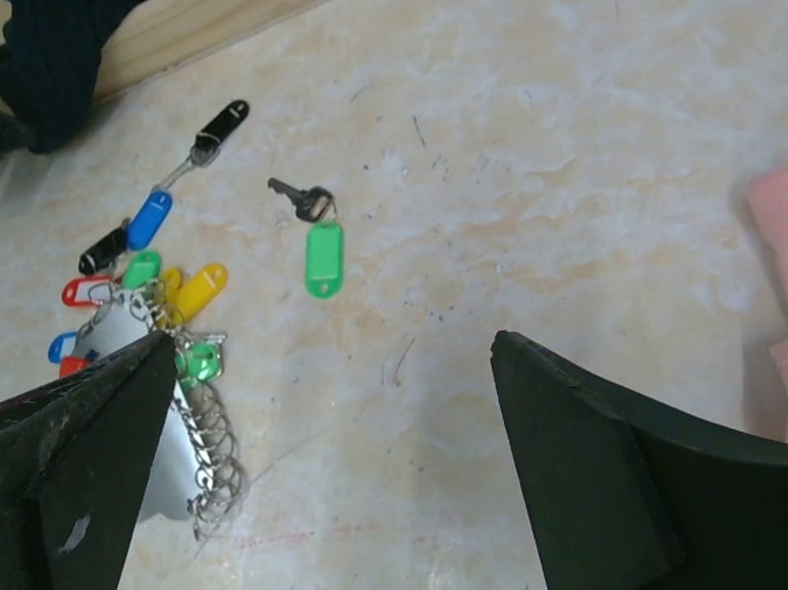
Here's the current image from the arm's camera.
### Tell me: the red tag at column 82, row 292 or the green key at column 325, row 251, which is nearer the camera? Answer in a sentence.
Between the red tag at column 82, row 292 and the green key at column 325, row 251, the one more in the foreground is the green key.

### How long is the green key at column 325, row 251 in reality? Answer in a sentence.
Lengthwise, the green key at column 325, row 251 comes in at around 4.7 cm.

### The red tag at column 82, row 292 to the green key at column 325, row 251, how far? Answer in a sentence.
Taking depth into account, the red tag at column 82, row 292 and the green key at column 325, row 251 are 18.7 cm apart.

